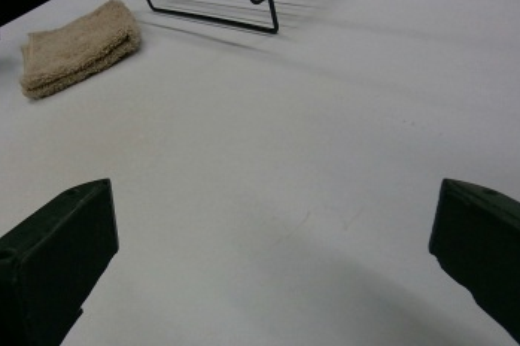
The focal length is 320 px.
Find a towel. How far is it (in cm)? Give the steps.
Position in the image: (79, 49)
Opposite edges: (22, 72), (137, 23)
Size in pixels = sqrt((137 - 22)^2 + (72 - 23)^2) = 125 px
Actual size ≈ 12.6 cm
Distance = focal length * actual size / size in pixels = 320 * 12.6 / 125 = 32.3 cm
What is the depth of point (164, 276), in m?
0.157
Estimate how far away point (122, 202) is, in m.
0.197
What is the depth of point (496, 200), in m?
0.072
